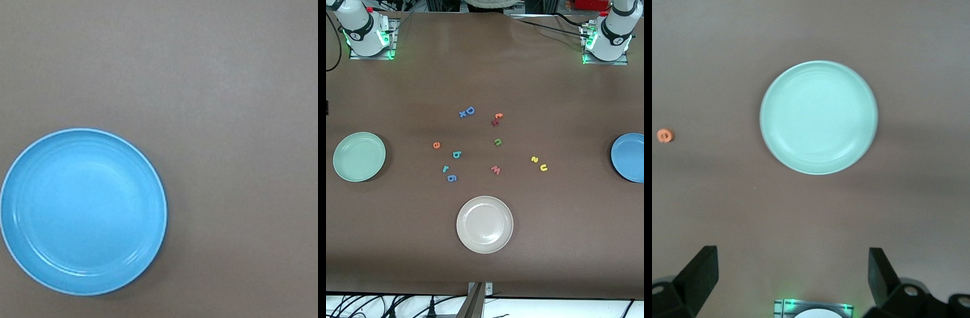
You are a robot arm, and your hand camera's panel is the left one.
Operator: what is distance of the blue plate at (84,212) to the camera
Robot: 58.0 cm
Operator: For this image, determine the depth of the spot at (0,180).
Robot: 58.9 cm
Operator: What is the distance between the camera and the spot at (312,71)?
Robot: 56.4 cm
